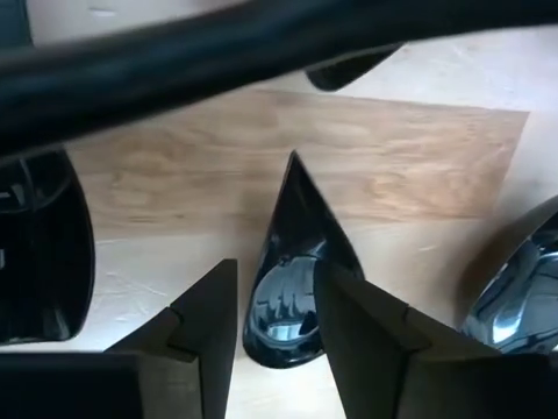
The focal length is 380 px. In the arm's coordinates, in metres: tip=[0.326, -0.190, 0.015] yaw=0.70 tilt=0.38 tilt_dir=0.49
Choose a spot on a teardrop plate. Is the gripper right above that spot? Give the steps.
Teardrop plate: at (291, 285)
Where the gripper would land: (262, 259)
Gap right in the picture ≈ 0.010 m
Gap up in the picture ≈ -0.013 m
Picture right, in the arm's axes = (cos(yaw), sin(yaw)) = (cos(0.70), sin(0.70)) = (0.765, 0.644)
Picture up, in the arm's axes = (-sin(yaw), cos(yaw)) = (-0.644, 0.765)
Move = gap right × picture right + gap up × picture up = 0.010 × (0.765, 0.644) + (-0.013) × (-0.644, 0.765) = (0.016, -0.004) m
New position = tip + move = (0.326, -0.190) + (0.016, -0.004) = (0.342, -0.194) m
Length of the move = √(0.016² + (-0.004)²) = 0.016 m
Lined up (within 0.02 m)? 0.016 < 0.02, so yes
